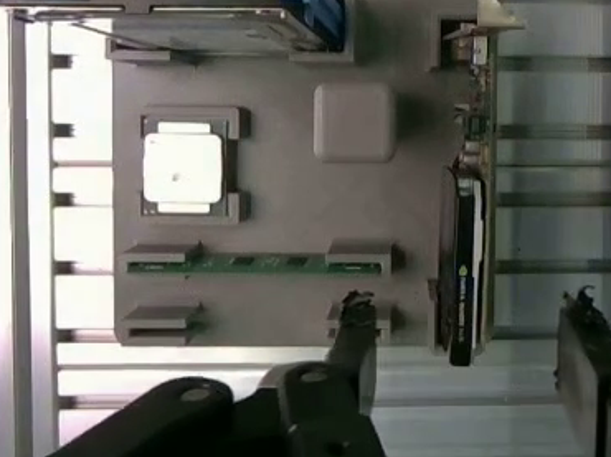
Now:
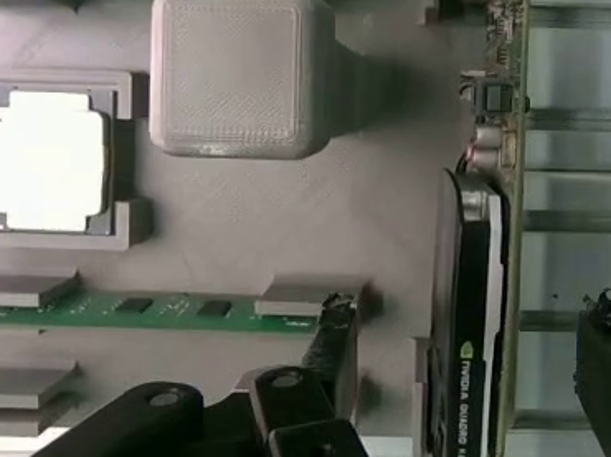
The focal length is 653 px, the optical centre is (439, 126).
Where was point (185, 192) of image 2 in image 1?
[272, 186]
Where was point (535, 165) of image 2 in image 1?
[504, 163]
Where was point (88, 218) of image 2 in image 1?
[211, 205]
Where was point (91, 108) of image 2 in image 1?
[212, 132]
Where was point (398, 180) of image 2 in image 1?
[414, 175]
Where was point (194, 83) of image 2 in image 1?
[337, 129]
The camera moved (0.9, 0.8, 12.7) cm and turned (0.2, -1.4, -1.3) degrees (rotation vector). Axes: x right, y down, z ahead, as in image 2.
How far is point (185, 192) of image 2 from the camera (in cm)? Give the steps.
Match in image 1: (272, 186)
Lens distortion: small
Corrected for the turn = (272, 186) rotated by (-0.2, 1.4, 1.3) degrees = (288, 184)
Shift in x = 288 - 185 = 103 px
Pixels from centre = 288 - 439 = -151 px
Depth = (focal length * move right - pixels from centre * move ahead) / shift = (653 * 0.9 - (-151) * 12.7) / 103 = (587.7 - (-1917.7)) / 103 = 2505.4 / 103 = 24.3 cm
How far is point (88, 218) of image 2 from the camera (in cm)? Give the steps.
Match in image 1: (211, 205)
Lens distortion: small
Corrected for the turn = (211, 205) rotated by (-0.2, 1.4, 1.3) degrees = (227, 202)
Shift in x = 227 - 88 = 139 px
Pixels from centre = 227 - 439 = -212 px
Depth = (focal length * move right - pixels from centre * move ahead) / shift = (653 * 0.9 - (-212) * 12.7) / 139 = (587.7 - (-2692.4)) / 139 = 3280.1 / 139 = 23.6 cm
